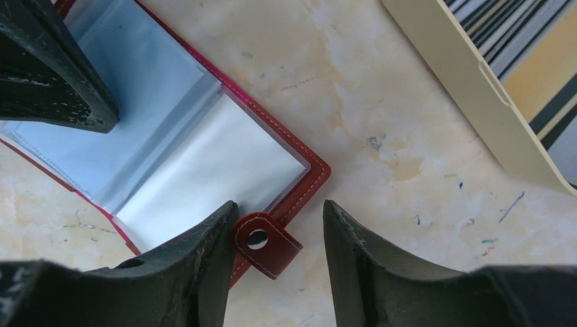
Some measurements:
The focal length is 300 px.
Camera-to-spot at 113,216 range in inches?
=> About 6.4 inches
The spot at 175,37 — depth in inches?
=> About 6.0 inches
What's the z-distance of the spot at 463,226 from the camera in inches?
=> About 7.3 inches
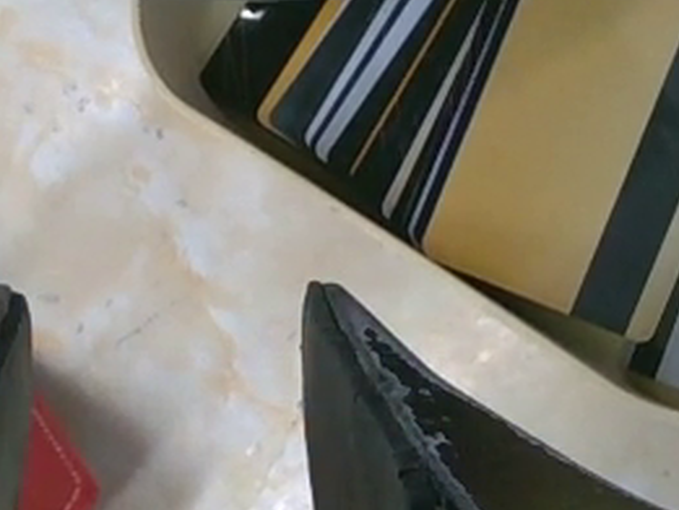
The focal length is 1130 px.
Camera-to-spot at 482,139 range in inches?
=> About 10.1 inches
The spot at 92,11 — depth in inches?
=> About 13.1 inches
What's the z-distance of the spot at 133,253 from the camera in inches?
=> About 12.5 inches
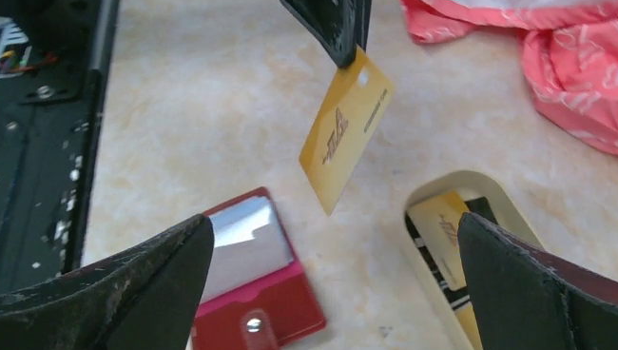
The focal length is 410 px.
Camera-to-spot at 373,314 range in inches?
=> About 14.0 inches
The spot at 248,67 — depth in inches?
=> About 19.7 inches
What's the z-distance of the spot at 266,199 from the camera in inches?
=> About 15.8 inches
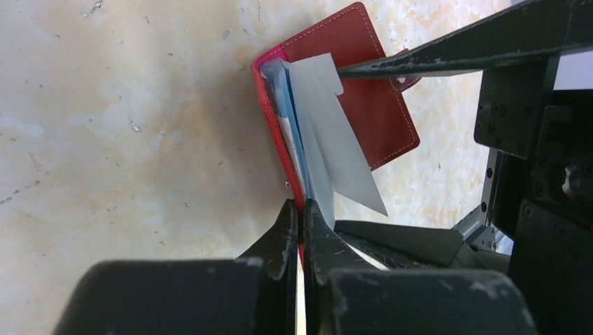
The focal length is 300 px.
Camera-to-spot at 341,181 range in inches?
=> About 6.4 inches
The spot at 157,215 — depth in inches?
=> About 6.0 inches
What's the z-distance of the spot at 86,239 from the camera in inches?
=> About 5.2 inches
